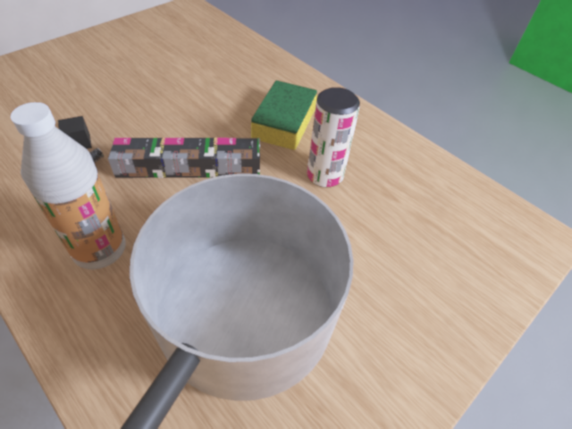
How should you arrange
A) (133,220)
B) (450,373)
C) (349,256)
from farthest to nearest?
(133,220) > (450,373) > (349,256)

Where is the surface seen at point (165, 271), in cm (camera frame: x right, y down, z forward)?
(-13.2, 6.2, 46.5)

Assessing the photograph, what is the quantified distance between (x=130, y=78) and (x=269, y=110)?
276mm

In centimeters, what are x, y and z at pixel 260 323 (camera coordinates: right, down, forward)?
(-2.8, 11.9, 46.0)

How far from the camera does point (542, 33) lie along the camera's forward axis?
2.245 m

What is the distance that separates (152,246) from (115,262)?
0.369 feet

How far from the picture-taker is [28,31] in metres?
0.767

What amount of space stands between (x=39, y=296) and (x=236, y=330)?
224 millimetres

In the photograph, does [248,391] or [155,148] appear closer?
[248,391]

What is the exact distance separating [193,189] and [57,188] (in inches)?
4.87

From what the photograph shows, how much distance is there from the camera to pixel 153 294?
435 millimetres

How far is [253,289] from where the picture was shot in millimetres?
486

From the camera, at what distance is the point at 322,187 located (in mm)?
598

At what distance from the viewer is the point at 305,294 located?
19.11 inches

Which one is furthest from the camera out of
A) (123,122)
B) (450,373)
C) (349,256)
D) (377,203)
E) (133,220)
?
(123,122)

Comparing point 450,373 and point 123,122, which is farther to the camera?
point 123,122

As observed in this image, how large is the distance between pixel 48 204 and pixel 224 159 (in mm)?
230

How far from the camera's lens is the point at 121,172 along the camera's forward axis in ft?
1.902

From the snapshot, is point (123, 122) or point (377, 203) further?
point (123, 122)

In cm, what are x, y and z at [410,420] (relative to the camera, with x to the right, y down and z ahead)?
(12.1, 20.0, 41.0)

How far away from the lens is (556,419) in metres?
1.225

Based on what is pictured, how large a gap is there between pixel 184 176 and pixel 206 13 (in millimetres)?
481

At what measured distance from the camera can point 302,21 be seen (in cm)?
263.7
